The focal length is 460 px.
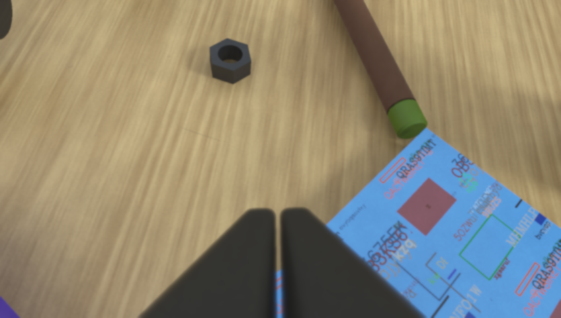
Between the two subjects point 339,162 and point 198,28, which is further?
point 198,28

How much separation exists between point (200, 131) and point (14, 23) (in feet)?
0.320

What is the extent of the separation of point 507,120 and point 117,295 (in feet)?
0.548

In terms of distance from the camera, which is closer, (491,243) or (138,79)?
(491,243)

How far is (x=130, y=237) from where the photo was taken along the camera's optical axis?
15.2 centimetres

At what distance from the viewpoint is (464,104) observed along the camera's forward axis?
7.80 inches

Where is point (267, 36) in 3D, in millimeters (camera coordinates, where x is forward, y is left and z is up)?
(208, 6, 55)

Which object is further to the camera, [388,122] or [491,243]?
[388,122]

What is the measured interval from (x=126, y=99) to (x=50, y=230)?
2.28 inches

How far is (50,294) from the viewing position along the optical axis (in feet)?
0.459

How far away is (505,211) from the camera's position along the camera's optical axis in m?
0.158

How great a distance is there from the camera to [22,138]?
168mm

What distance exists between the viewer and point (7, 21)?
175mm

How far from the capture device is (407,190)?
0.519ft

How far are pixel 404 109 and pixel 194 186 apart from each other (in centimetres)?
8.5

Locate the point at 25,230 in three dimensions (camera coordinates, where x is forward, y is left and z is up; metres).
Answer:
(0.149, 0.083, -0.023)

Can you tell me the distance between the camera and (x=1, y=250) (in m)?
0.145
